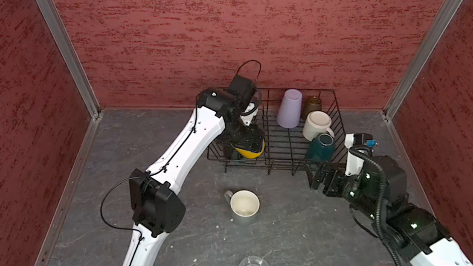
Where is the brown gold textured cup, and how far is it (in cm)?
(314, 103), 112.9 cm
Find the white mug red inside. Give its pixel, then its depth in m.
(317, 122), 1.066 m
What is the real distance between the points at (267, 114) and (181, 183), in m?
0.695
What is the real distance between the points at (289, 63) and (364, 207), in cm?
65.1
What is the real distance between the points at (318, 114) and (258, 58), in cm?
29.2
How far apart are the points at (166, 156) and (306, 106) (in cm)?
71.4
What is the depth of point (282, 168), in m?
1.069
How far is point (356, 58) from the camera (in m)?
1.085
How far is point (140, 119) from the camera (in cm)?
121.4
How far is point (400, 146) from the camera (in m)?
1.206
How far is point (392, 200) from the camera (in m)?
0.533
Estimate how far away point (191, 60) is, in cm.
108.8
